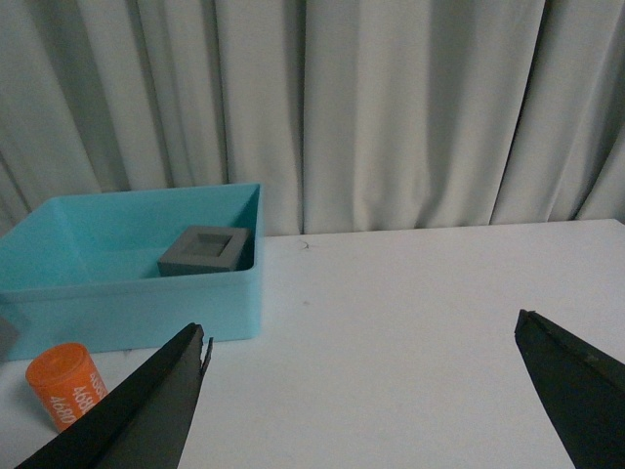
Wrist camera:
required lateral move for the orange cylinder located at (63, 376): Left
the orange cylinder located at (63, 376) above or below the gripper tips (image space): Below
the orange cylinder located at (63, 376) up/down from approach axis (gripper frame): Down: 0.183 metres
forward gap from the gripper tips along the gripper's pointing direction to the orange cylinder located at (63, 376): 0.137 metres
